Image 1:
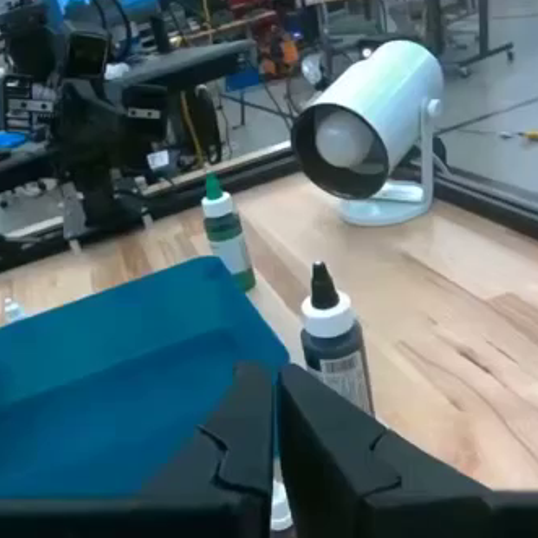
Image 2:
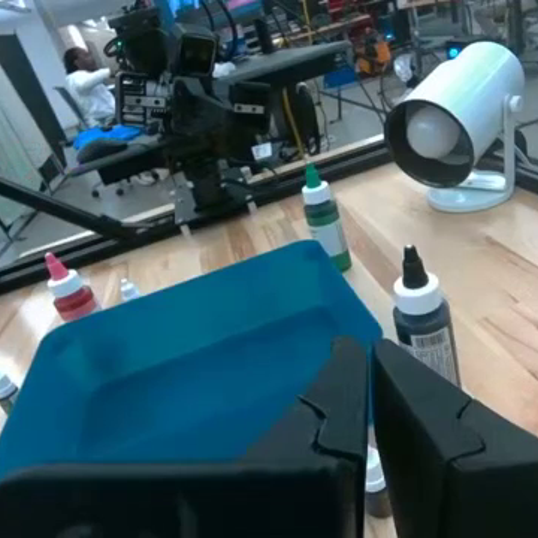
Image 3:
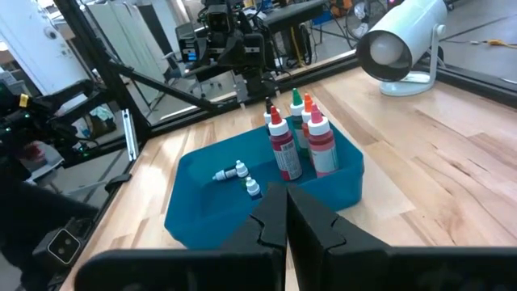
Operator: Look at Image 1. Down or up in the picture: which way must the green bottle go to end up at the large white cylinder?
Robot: up
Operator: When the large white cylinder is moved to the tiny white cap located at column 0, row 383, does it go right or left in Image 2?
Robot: left
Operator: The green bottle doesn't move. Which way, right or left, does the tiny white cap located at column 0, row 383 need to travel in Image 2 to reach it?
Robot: right
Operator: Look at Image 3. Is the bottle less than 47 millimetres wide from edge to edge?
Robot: Yes.
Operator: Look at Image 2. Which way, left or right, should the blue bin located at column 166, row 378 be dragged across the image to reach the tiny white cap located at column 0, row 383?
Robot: left
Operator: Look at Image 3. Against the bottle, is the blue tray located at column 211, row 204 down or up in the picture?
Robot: down
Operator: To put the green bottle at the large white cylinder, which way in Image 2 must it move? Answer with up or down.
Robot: up
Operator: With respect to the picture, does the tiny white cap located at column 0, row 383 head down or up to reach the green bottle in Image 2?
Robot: up
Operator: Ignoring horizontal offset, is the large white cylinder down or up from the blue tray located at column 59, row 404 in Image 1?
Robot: up
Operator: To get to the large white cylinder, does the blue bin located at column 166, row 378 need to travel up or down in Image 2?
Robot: up
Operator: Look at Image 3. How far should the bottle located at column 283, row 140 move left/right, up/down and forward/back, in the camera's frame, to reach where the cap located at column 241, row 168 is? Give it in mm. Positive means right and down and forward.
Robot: [-63, 44, 38]
